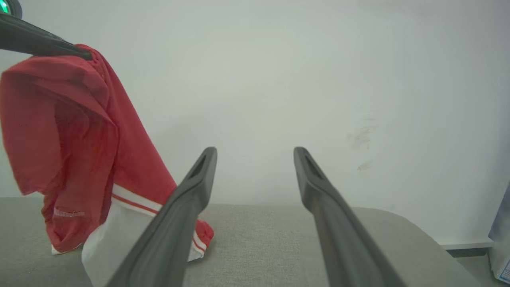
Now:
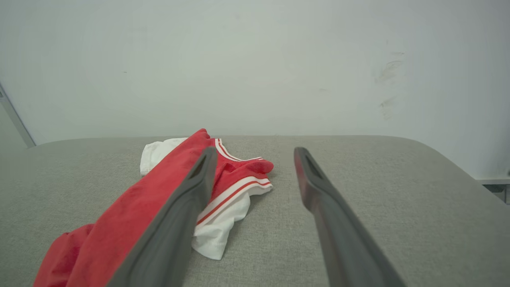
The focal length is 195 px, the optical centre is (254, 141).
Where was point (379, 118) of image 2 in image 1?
[357, 181]
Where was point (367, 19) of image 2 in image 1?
[339, 87]
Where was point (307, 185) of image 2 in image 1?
on the gripper
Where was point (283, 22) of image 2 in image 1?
[258, 85]
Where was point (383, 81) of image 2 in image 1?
[358, 145]
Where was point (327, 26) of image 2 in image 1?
[301, 91]
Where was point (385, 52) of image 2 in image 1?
[359, 118]
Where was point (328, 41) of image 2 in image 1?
[303, 105]
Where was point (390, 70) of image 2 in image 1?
[364, 135]
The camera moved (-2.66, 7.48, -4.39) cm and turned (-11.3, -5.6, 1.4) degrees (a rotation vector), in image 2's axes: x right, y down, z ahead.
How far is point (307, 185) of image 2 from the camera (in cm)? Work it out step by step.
Same point in image 1: it moves with the camera, so can't triangulate
Estimated depth ≈ 8.4 cm
